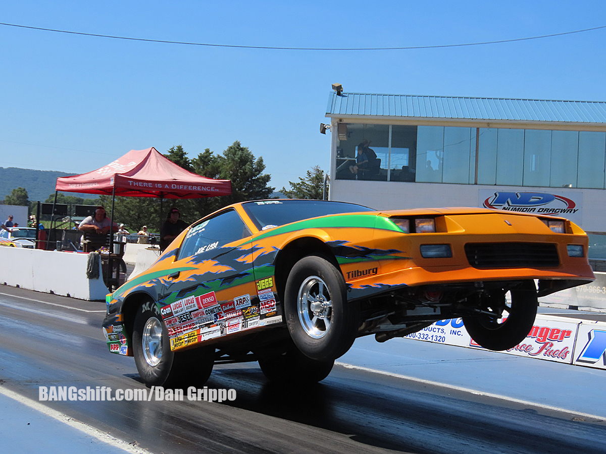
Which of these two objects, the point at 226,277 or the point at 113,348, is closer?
the point at 226,277

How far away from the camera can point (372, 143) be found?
26.7 meters

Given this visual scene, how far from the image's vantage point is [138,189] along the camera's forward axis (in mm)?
15703

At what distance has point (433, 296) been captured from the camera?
164 inches

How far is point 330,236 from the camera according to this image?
408 cm

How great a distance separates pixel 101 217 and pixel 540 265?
13.5 metres

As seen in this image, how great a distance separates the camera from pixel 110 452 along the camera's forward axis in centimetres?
388

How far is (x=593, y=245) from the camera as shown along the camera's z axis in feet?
86.6

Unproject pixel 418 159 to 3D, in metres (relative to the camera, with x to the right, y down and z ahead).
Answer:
(5.08, -2.95, 26.59)

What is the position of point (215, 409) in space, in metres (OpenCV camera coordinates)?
(-0.74, 1.54, 5.10)

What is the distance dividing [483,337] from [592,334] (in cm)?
348

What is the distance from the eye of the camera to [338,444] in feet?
13.7

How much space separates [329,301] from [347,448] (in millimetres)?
998

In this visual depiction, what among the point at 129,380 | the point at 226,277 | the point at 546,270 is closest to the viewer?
the point at 546,270

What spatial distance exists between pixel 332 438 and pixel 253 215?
187 cm

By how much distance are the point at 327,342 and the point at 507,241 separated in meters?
1.34

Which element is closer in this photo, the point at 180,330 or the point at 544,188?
the point at 180,330

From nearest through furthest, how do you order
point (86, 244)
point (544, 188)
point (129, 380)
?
point (129, 380) < point (86, 244) < point (544, 188)

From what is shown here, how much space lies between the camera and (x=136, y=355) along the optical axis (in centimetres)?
583

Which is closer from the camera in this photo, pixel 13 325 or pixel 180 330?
pixel 180 330

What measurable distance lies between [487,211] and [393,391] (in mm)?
2597

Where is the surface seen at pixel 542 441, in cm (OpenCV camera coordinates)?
(177, 158, 448)

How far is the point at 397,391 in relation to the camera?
20.0 ft
